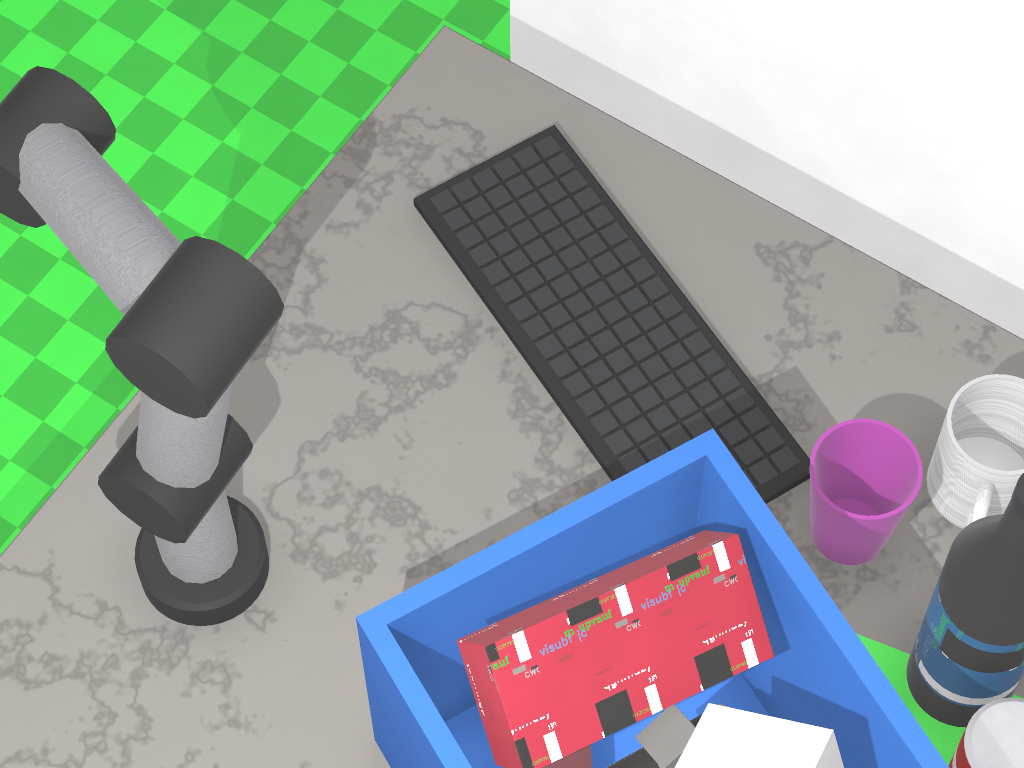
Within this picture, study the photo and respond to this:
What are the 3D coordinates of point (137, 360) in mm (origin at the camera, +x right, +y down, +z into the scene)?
(-211, -13, 1361)

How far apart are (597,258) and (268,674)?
40.8 centimetres

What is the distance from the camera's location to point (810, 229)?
1.877 m

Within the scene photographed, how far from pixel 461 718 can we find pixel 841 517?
0.979 ft

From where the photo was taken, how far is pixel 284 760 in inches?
65.87

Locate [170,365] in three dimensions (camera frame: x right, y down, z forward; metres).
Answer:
(-0.189, -0.010, 1.338)

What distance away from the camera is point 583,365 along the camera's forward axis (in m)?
1.802

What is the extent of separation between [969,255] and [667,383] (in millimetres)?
347

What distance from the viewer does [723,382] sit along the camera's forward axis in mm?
1793

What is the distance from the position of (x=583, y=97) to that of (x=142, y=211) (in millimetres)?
784

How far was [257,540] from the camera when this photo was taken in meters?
1.714

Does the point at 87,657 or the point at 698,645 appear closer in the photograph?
the point at 698,645

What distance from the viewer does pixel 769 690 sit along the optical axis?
5.427ft

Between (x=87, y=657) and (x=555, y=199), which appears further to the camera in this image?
(x=555, y=199)

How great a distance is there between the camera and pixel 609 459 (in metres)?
1.767

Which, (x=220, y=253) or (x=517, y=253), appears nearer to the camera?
(x=220, y=253)

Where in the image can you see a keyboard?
[602, 316]

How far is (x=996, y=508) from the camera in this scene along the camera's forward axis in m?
1.717

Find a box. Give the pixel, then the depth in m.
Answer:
(615, 650), 1.471 m
